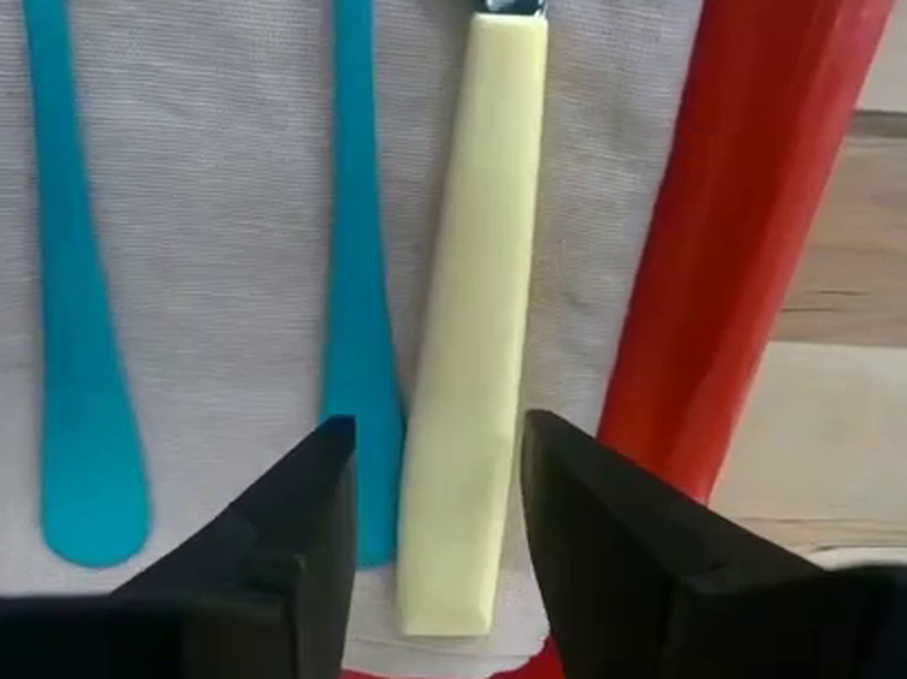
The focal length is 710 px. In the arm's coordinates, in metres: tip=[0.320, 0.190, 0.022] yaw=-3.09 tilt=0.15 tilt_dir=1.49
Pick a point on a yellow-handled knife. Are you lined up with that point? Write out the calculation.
Yellow-handled knife: at (476, 340)
Going straight down, the gripper lands at: (431, 401)
Error right in the picture ≈ 0.007 m
Error up in the picture ≈ 0.012 m
Picture right, in the arm's axes = (cos(yaw), sin(yaw)) = (cos(-3.09), sin(-3.09)) = (-0.999, -0.052)
Picture up, in the arm's axes = (-sin(yaw), cos(yaw)) = (0.052, -0.999)
Move = error right × picture right + error up × picture up = 0.007 × (-0.999, -0.052) + 0.012 × (0.052, -0.999) = (-0.006, -0.012) m
New position = tip + move = (0.320, 0.190) + (-0.006, -0.012) = (0.314, 0.178) m
Distance to move = √((-0.006)² + (-0.012)²) = 0.013 m
Lined up (within 0.02 m)? 0.013 < 0.02, so yes
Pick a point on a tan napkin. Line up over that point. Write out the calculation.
Tan napkin: at (211, 185)
Going straight down, the gripper lands at: (431, 401)
Error right in the picture ≈ -0.035 m
Error up in the picture ≈ 0.035 m
Picture right, in the arm's axes = (cos(yaw), sin(yaw)) = (cos(-3.09), sin(-3.09)) = (-0.999, -0.052)
Picture up, in the arm's axes = (-sin(yaw), cos(yaw)) = (0.052, -0.999)
Move = error right × picture right + error up × picture up = -0.035 × (-0.999, -0.052) + 0.035 × (0.052, -0.999) = (0.037, -0.033) m
New position = tip + move = (0.320, 0.190) + (0.037, -0.033) = (0.357, 0.157) m
Distance to move = √(0.037² + (-0.033)²) = 0.050 m
Already lined up (within 0.02 m)? 0.050 ≥ 0.02, so no
